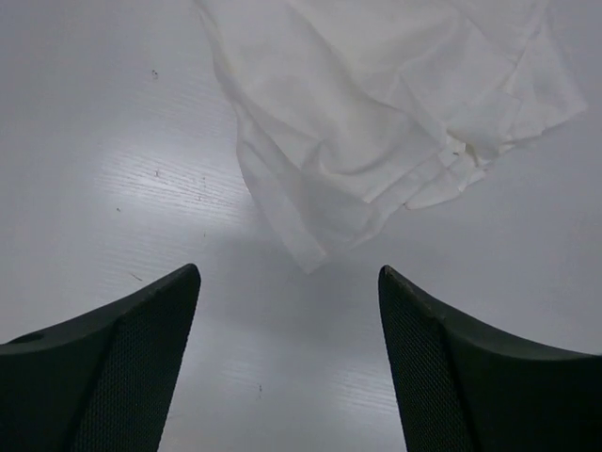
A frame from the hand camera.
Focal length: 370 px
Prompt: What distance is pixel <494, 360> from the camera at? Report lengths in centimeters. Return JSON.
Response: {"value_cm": 6.0}

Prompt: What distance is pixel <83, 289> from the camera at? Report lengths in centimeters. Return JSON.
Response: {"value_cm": 30.5}

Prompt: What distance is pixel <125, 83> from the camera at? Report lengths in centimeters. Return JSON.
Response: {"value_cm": 30.4}

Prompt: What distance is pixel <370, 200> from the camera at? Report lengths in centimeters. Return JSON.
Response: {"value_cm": 32.3}

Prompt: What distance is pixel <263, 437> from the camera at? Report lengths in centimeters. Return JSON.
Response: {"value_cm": 32.5}

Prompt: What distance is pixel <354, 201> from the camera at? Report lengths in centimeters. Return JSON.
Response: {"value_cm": 32.1}

